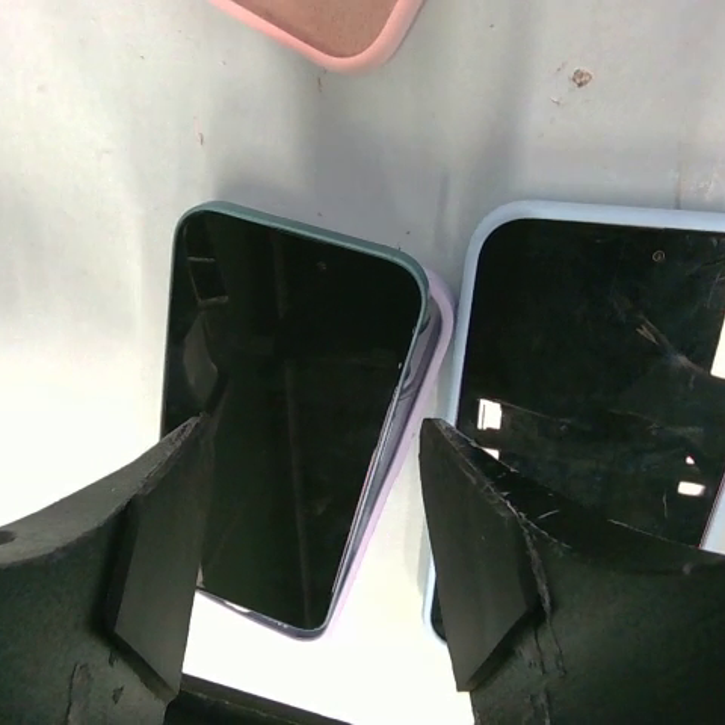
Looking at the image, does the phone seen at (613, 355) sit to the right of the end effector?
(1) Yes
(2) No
1

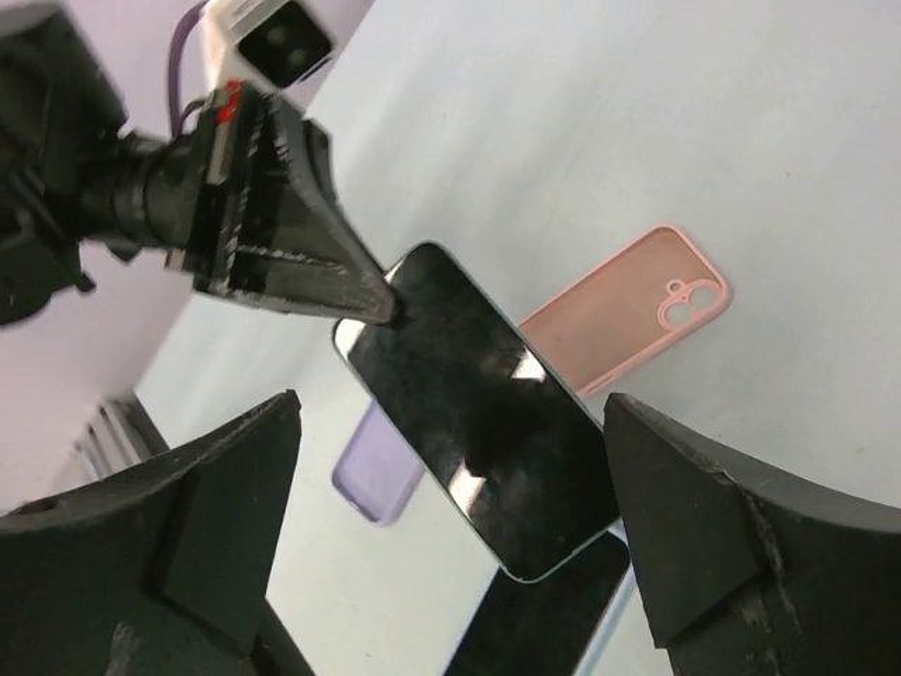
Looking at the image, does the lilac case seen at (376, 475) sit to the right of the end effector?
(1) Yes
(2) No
2

